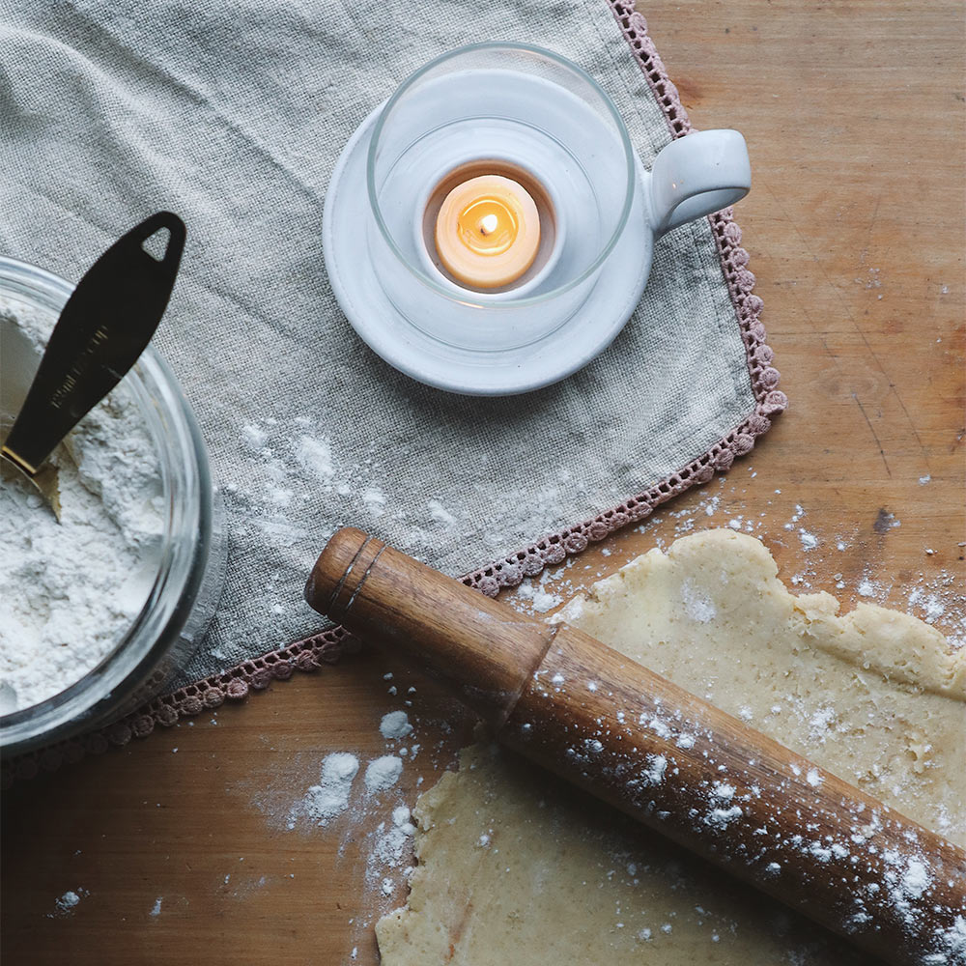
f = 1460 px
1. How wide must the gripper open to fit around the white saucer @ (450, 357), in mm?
105 mm
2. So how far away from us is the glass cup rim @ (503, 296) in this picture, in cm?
50.1 cm
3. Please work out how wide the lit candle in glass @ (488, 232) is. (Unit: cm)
3.6 cm
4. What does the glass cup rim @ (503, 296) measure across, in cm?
9.0 cm
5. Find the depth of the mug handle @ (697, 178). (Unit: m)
0.474 m
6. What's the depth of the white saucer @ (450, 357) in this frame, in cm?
51.0 cm
